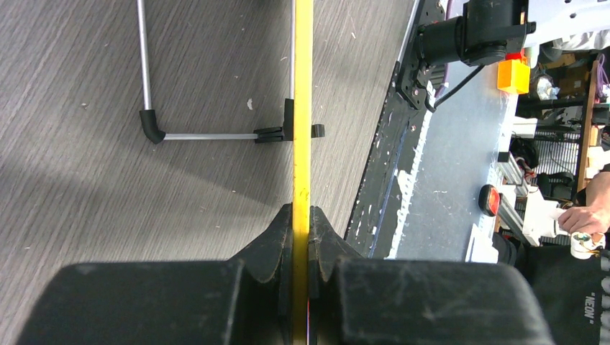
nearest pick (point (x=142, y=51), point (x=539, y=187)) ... point (x=142, y=51)
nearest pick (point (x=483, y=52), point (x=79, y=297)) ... point (x=79, y=297)
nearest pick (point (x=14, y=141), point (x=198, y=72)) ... point (x=14, y=141)
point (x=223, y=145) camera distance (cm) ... 27.7
